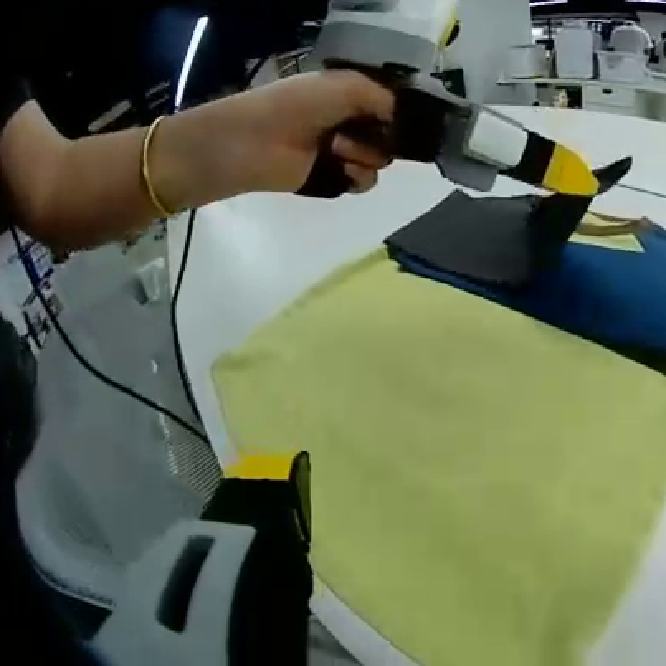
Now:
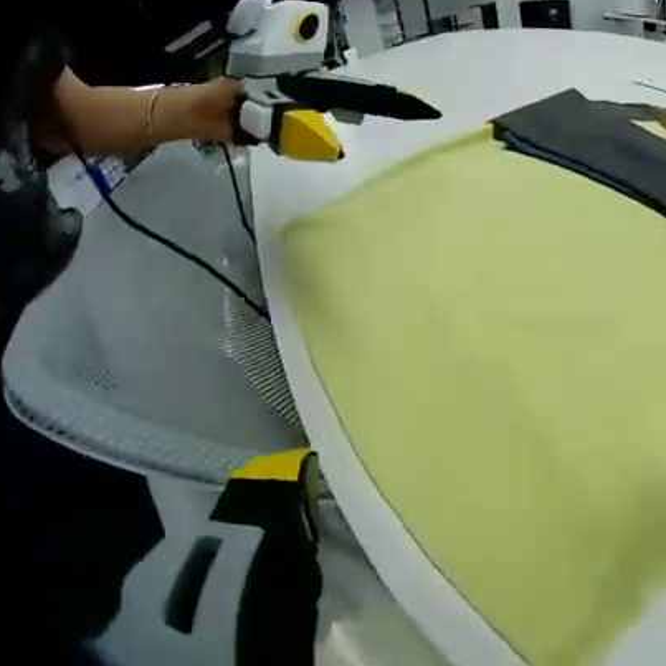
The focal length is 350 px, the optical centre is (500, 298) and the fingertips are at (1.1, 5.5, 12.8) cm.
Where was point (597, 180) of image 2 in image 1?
[485, 297]
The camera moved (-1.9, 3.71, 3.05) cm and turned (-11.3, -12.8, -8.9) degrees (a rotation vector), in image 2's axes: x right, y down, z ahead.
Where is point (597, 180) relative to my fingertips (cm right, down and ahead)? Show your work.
Same point in image 1: (485, 297)
Lens distortion: too large to triangulate
Depth ≈ 26.6 cm
Right of the camera ≈ 7.9 cm
Down from the camera ≈ -9.6 cm
From the fingertips = (right, down, depth) − fingertips = (7.9, -9.6, 26.6) − (1.1, 5.5, 12.8) = (6.8, -15.1, 13.8) cm
Is that point where the fingertips would close? no
